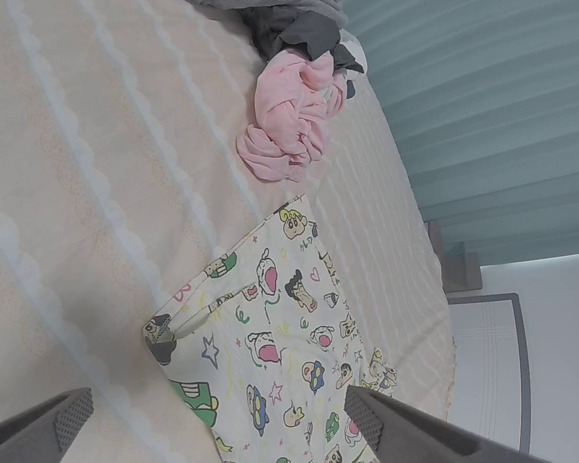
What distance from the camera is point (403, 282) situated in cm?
83.0

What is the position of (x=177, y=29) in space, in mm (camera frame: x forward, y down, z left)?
(275, -256, 121)

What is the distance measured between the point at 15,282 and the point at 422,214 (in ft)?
6.355

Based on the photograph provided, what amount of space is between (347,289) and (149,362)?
36.5 centimetres

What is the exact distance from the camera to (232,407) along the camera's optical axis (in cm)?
18.3

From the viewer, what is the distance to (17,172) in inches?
4.73

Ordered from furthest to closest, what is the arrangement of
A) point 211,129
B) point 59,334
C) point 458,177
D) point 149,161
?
point 458,177, point 211,129, point 149,161, point 59,334

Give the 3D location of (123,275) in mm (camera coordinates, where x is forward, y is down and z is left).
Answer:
(172, 31, 121)

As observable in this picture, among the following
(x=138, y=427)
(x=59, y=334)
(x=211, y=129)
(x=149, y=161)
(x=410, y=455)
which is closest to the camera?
(x=410, y=455)

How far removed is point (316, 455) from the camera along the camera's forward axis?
326 mm

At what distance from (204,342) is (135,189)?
0.445 ft

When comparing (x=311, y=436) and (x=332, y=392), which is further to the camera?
(x=332, y=392)

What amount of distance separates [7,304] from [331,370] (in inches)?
15.78

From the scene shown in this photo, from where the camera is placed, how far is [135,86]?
0.213m

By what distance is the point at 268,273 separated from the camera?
0.306 meters

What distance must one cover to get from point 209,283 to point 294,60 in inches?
11.93

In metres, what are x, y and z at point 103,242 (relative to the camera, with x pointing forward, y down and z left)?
(0.165, 0.005, 0.133)

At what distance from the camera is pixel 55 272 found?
13.1 centimetres

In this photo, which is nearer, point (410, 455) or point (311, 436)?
point (410, 455)

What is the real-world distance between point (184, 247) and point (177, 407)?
0.457 feet

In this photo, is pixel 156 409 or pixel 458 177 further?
pixel 458 177

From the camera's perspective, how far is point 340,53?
43.0 centimetres

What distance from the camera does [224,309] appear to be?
23.5 centimetres
